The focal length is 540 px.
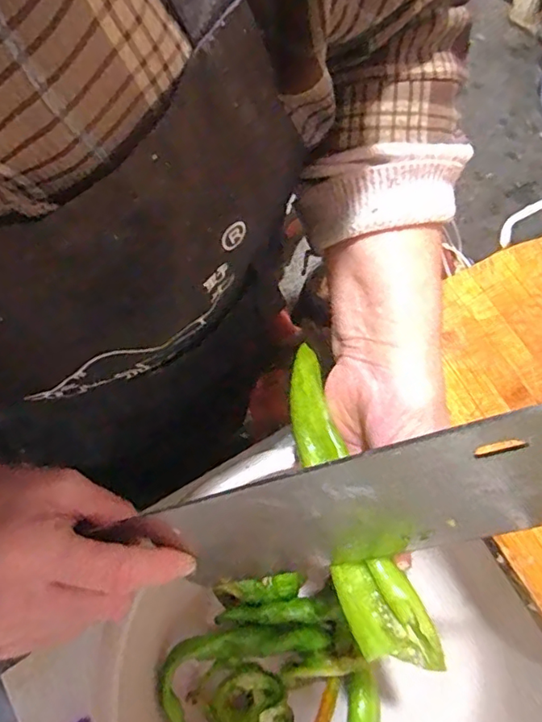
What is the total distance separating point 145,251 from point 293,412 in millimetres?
142

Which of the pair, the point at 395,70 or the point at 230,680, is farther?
the point at 230,680

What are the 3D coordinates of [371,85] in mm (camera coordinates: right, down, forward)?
(51, -141, 274)

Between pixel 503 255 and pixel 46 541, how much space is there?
1.203 feet

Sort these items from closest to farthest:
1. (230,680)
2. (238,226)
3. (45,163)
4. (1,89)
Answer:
(1,89), (45,163), (238,226), (230,680)

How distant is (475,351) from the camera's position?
1.274ft

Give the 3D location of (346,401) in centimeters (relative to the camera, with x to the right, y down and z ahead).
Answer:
(4.1, 2.2, 29.3)

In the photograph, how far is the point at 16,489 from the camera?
0.239m

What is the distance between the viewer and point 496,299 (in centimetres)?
40.2

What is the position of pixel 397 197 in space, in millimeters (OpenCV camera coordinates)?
(65, -85, 278)

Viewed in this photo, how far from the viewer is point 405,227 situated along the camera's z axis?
0.278 m

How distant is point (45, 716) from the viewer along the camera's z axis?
1.431 ft

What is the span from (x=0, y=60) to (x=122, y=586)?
0.191 meters

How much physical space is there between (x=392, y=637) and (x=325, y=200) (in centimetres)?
22.7

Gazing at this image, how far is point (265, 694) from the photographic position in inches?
16.59

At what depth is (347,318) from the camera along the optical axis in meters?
0.297

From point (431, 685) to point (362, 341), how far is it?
313 millimetres

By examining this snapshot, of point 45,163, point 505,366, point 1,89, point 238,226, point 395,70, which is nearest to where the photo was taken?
point 1,89

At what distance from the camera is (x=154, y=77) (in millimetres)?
166

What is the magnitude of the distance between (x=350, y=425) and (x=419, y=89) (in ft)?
0.590

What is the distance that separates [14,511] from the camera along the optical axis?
229 mm

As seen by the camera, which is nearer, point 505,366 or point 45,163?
point 45,163

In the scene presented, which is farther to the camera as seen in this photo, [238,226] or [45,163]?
[238,226]
